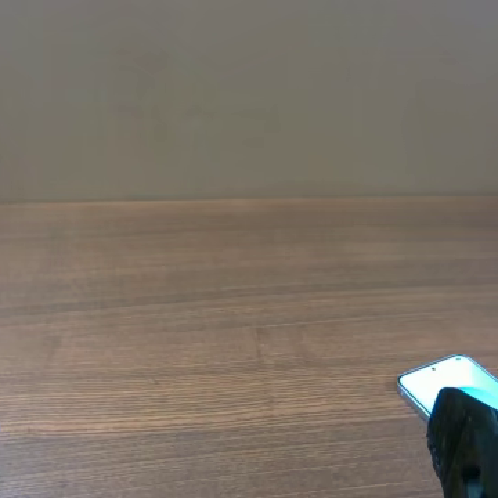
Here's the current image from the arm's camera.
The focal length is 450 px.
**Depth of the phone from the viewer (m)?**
0.332 meters.

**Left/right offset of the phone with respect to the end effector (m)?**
Something like 0.176 meters to the right.

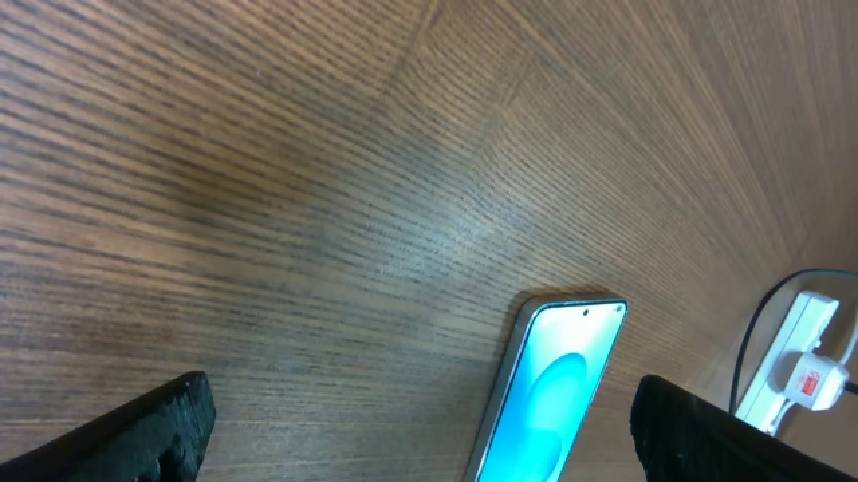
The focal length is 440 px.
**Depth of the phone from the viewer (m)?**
0.185 meters.

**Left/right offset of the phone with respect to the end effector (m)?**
Something like 0.059 meters to the right.

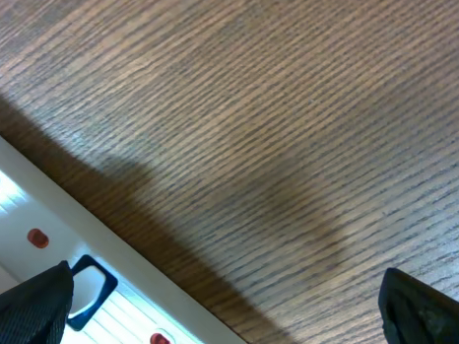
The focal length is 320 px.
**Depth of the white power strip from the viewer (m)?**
0.103 meters.

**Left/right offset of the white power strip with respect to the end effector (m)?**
Something like 0.025 meters to the left.

